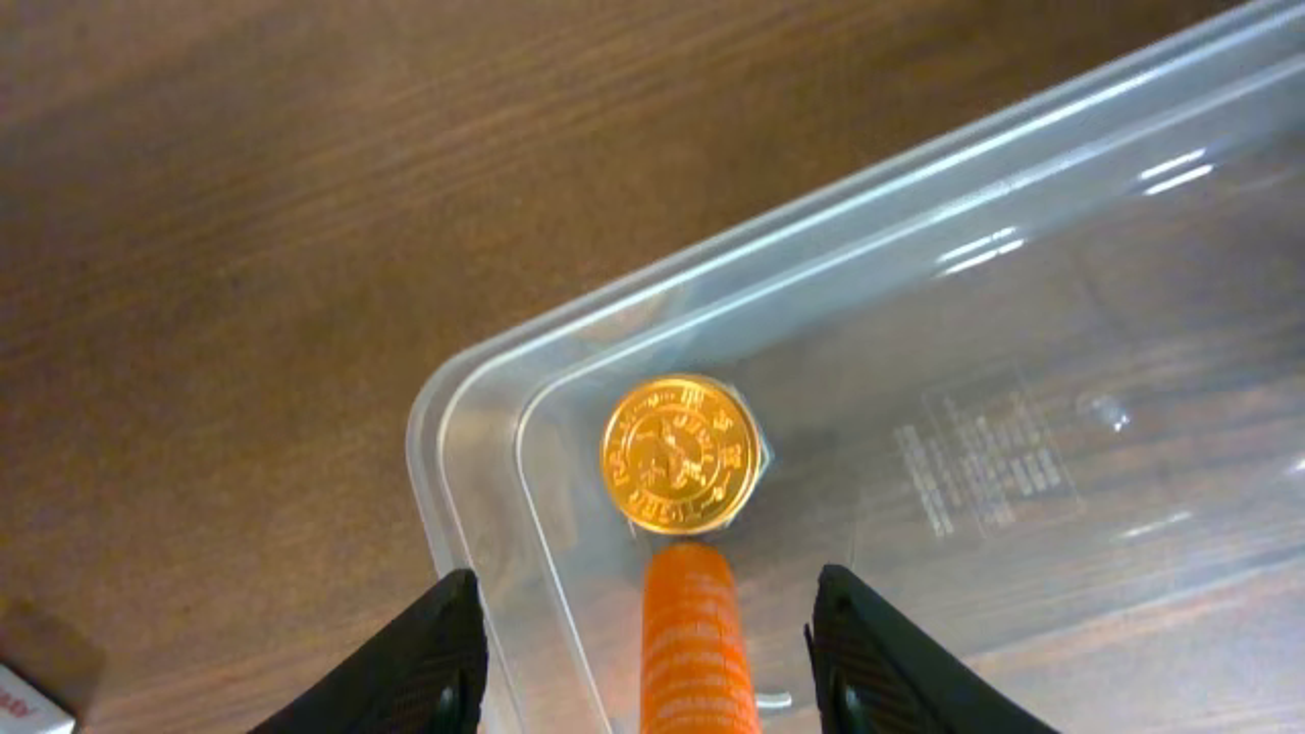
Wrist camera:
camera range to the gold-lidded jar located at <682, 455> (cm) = 16.1
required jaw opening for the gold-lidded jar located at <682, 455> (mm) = 39
